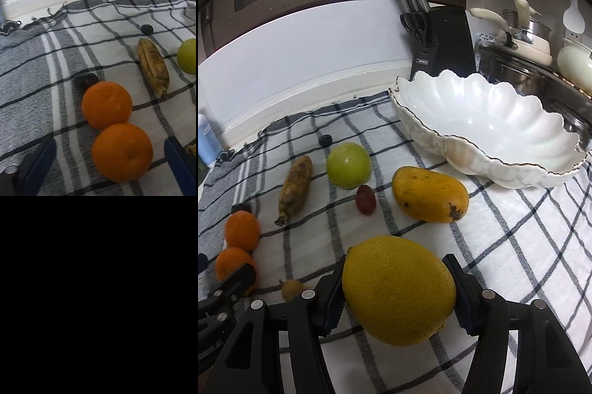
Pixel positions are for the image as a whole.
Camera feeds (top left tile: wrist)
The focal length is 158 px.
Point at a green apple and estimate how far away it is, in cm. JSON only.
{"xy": [193, 56], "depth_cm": 17.8}
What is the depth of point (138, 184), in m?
0.12
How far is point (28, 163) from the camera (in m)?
0.07
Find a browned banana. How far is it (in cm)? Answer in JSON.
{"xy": [152, 65], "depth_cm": 17.1}
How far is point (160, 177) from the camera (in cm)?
12.6
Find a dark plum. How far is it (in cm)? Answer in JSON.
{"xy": [85, 81], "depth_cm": 15.9}
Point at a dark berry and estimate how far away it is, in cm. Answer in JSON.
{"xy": [147, 29], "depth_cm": 24.4}
